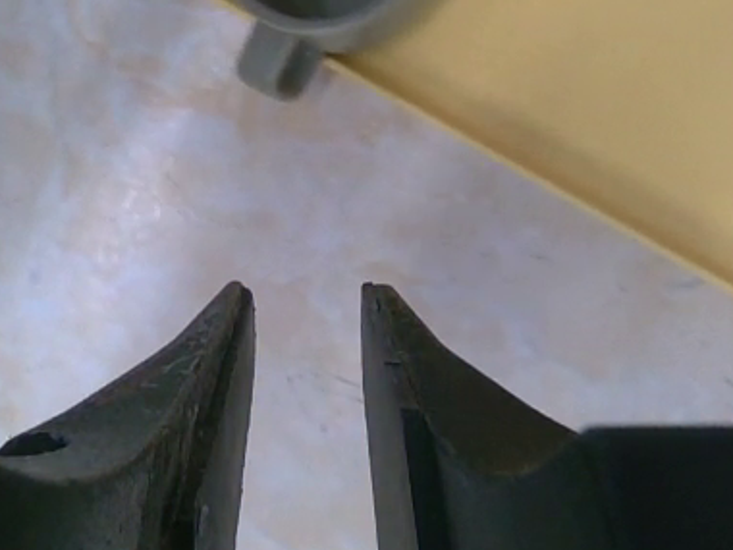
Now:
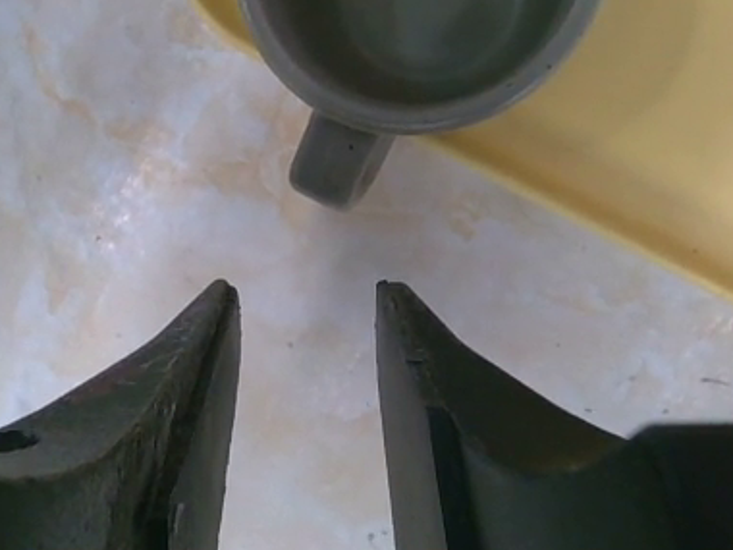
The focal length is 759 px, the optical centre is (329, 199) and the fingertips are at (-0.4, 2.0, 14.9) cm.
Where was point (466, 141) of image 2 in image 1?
[370, 69]
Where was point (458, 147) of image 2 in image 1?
[364, 74]
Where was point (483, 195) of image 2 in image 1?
[383, 117]
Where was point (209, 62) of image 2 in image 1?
[195, 17]
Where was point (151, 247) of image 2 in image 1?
[142, 151]
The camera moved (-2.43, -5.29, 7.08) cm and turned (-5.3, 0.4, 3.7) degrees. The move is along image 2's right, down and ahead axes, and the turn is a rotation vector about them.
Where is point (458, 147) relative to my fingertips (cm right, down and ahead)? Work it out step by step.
Match in image 1: (364, 74)
Lens distortion: small
Without the rotation = (364, 74) rotated by (5.3, -0.4, -3.7) degrees = (349, -1)
Shift in y = -1 - 147 = -148 px
Pixels from centre = -1 - 199 = -200 px
Depth = (focal length · move down - pixels from centre · move ahead) / shift = (759 · (-5.29) - (-200) · 7.08) / (-148) = (-4015.11 - (-1416)) / (-148) = -2599.11 / (-148) = 17.6 cm
Right of the camera = (x - centre x) · depth / focal length = (458 - 329) · 17.6 / 759 = 3.0 cm
Down from the camera = (y - centre y) · depth / focal length = (147 - 199) · 17.6 / 759 = -1.2 cm
Offset = (right, down, depth) - fingertips = (3.0, -1.2, 17.6) - (-0.4, 2.0, 14.9) = (3.4, -3.2, 2.7) cm
Between the fingers? no
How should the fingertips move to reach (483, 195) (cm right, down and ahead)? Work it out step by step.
Match in image 1: (383, 117)
Lens distortion: small
Without the rotation = (383, 117) rotated by (5.3, -0.4, -3.7) degrees = (371, 42)
Shift in y = 42 - 195 = -153 px
Pixels from centre = 42 - 199 = -157 px
Depth = (focal length · move down - pixels from centre · move ahead) / shift = (759 · (-5.29) - (-157) · 7.08) / (-153) = (-4015.11 - (-1111.56)) / (-153) = -2903.55 / (-153) = 19.0 cm
Right of the camera = (x - centre x) · depth / focal length = (483 - 329) · 19.0 / 759 = 3.9 cm
Down from the camera = (y - centre y) · depth / focal length = (195 - 199) · 19.0 / 759 = -0.1 cm
Offset = (right, down, depth) - fingertips = (3.9, -0.1, 19.0) - (-0.4, 2.0, 14.9) = (4.3, -2.1, 4.1) cm
Between the fingers? no
